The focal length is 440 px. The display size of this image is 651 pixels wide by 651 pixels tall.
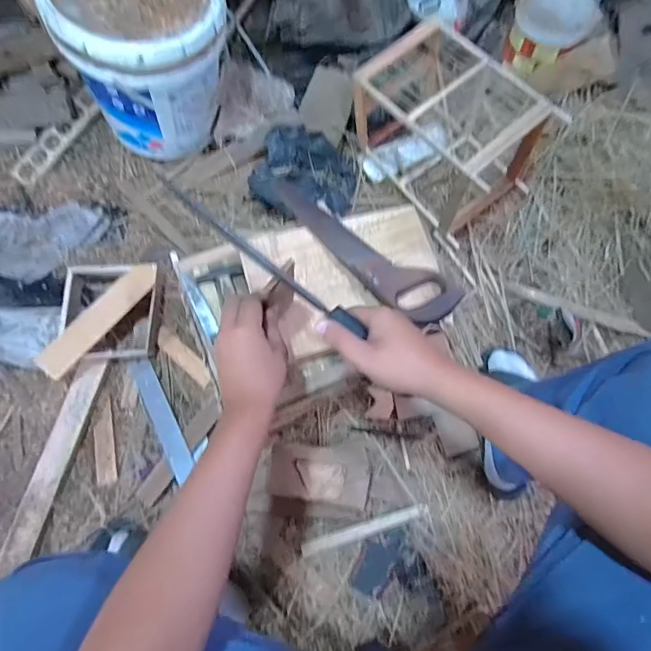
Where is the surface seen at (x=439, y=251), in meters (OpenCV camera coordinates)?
(0.252, -0.166, 0.950)

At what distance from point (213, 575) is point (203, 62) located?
2.682 feet

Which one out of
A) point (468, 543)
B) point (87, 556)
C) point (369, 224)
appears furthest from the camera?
point (468, 543)

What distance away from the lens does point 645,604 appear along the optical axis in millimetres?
384

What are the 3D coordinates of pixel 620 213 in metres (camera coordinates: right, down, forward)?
(0.620, -0.238, 0.887)

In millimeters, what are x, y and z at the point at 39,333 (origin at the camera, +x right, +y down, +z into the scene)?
(-564, 12, 894)

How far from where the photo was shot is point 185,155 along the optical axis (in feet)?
3.437

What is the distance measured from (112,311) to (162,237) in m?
0.214

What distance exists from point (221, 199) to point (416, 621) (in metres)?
0.912

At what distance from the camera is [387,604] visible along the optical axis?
0.765 metres

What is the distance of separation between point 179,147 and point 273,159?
0.237 meters

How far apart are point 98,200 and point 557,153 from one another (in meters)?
1.039

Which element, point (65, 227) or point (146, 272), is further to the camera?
point (65, 227)

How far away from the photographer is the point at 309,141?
3.208ft

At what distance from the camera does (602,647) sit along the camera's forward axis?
1.298ft

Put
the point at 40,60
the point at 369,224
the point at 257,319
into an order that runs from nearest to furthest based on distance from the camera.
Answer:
the point at 257,319
the point at 369,224
the point at 40,60

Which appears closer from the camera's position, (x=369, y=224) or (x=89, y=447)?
(x=369, y=224)

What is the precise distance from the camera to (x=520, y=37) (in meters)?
0.962

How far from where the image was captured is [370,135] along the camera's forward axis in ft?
3.353

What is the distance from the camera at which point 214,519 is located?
0.384 meters

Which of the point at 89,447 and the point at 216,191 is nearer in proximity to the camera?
the point at 89,447

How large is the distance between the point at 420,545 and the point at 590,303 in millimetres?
607

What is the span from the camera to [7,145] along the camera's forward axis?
1024 mm
